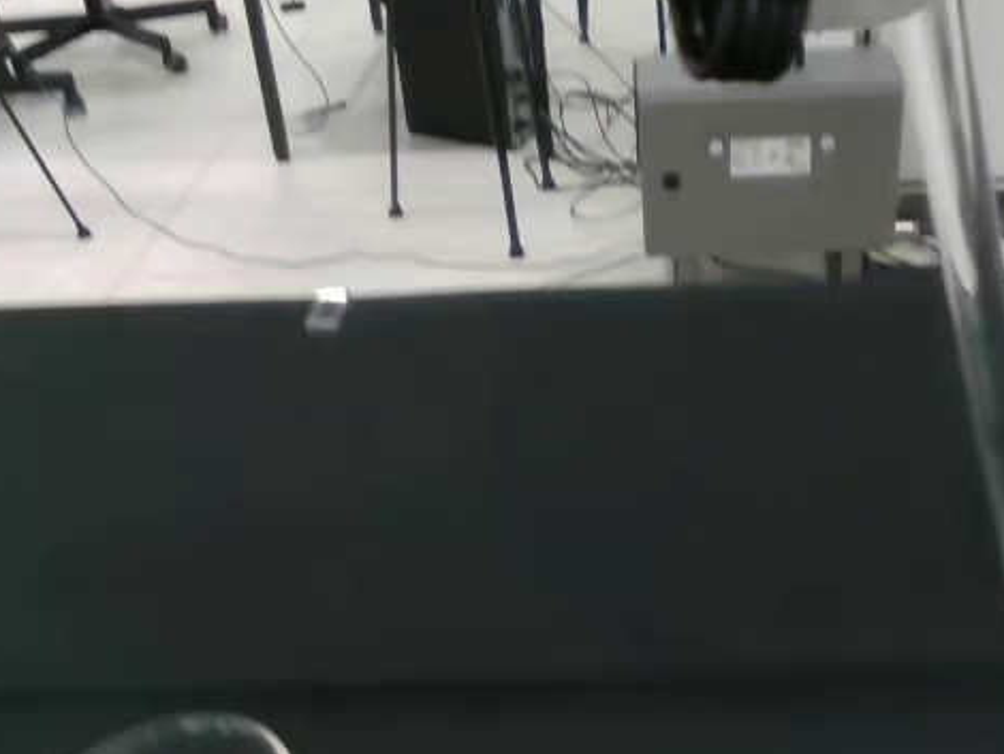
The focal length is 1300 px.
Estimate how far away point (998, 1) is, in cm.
237.6
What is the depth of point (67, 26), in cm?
361.1
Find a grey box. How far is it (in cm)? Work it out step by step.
Pixel: (765, 159)
Opposite edges: (642, 159), (898, 148)
Size in pixels = sqrt((898 - 642)**2 + (159 - 148)**2) = 256 px
Actual size ~ 43.3 cm
Distance from the camera = focal length * actual size / size in pixels = 1300 * 43.3 / 256 = 219.9 cm
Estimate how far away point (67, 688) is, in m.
0.517
